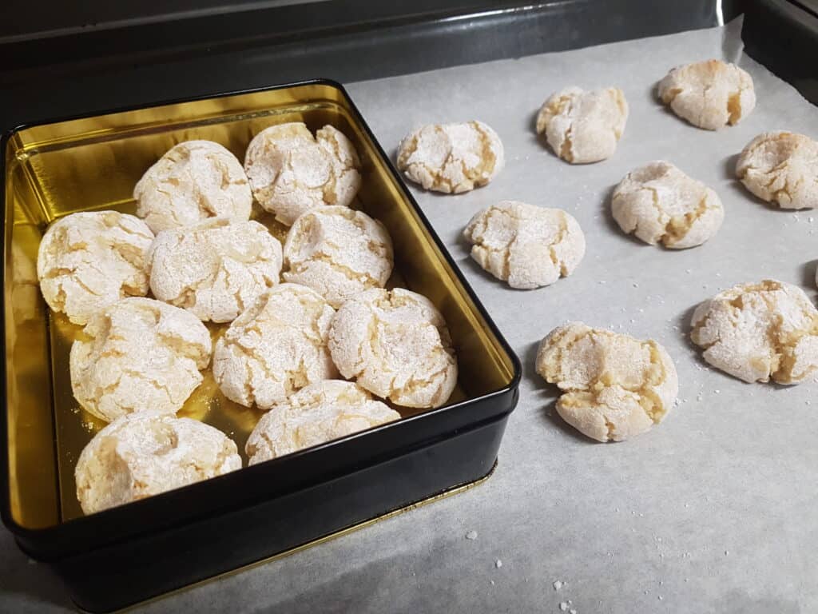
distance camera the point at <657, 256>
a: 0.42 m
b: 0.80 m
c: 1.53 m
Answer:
a
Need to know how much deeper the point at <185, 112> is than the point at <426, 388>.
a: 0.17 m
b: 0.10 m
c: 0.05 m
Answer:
c
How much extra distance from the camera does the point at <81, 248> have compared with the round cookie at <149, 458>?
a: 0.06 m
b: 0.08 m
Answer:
a
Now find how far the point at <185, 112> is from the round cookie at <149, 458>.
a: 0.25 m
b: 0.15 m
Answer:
b
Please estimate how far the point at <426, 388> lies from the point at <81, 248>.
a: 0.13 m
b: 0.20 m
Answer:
a
